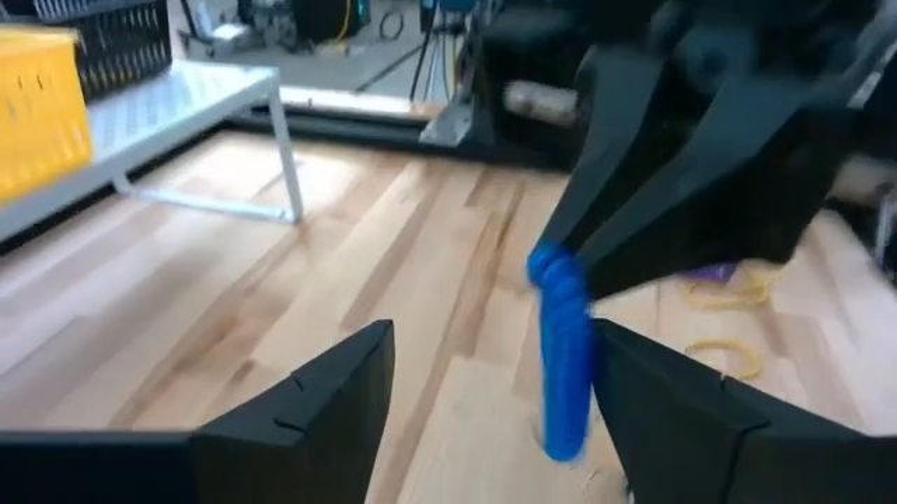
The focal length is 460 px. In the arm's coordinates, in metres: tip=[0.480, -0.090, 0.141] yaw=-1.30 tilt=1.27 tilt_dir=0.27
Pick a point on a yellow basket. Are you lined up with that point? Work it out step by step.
Yellow basket: at (45, 126)
Going straight down, the gripper lands: below the picture
Offset right in the picture ≈ -0.197 m
Offset up in the picture ≈ 0.122 m
Picture right, in the arm's axes = (cos(yaw), sin(yaw)) = (cos(-1.30), sin(-1.30)) = (0.267, -0.964)
Picture up, in the arm's axes = (-sin(yaw), cos(yaw)) = (0.964, 0.267)
Move = offset right × picture right + offset up × picture up = -0.197 × (0.267, -0.964) + 0.122 × (0.964, 0.267) = (0.065, 0.222) m
Target = tip + move = (0.480, -0.090) + (0.065, 0.222) = (0.545, 0.132) m
Distance to move = √(0.065² + 0.222²) = 0.231 m
Lined up (within 0.02 m)? 0.231 ≥ 0.02, so no
